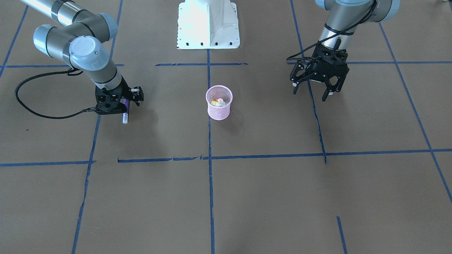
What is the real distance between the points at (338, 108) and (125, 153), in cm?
79.5
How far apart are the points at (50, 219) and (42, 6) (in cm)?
62.4
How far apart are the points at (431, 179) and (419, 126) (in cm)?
20.4
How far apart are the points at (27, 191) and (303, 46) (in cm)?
114.9
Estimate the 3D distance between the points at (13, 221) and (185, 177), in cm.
51.6
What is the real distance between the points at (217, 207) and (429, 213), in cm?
68.5
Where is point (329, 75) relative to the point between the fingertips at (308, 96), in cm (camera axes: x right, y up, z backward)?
3.6, 4.9, 7.0
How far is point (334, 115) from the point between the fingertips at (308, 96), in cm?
22.5
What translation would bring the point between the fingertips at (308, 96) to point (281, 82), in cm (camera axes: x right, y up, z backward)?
-3.6, 8.5, -21.0
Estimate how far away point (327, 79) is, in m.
0.696
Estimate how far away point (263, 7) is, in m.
1.136
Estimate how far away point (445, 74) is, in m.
1.025
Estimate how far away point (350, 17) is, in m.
0.565
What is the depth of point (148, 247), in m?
0.718
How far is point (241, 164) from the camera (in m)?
0.830
